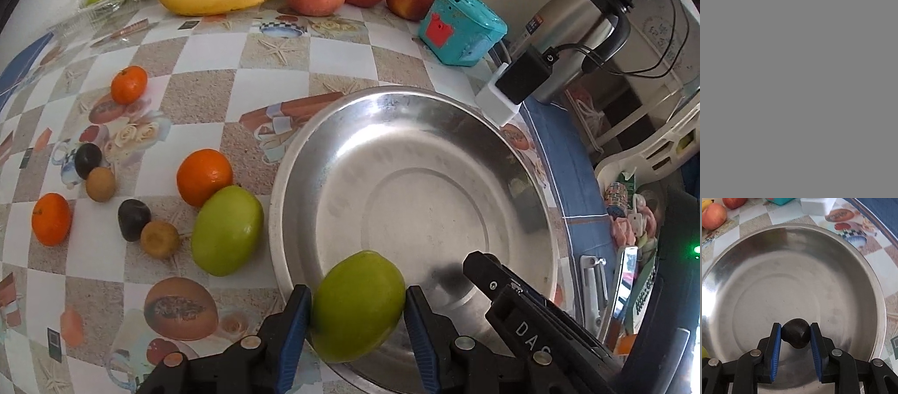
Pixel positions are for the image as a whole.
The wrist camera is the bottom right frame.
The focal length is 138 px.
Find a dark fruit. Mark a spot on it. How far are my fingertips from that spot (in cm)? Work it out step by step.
Where the fingertips would meet: at (795, 329), depth ≈ 12.9 cm
Dark fruit: at (796, 336), depth ≈ 10.9 cm
Forward = object depth − fingertip depth = 10.9 − 12.9 = -2.0 cm
Right of the fingertips ≈ 0.1 cm
Down from the fingertips ≈ 0.0 cm
Total distance = √(forward² + right² + down²) = √((-2.0)² + 0.1² + 0.0²) = 2.0 cm
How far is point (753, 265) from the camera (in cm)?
19.0
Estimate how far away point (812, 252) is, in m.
0.166
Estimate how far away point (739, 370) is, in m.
0.060
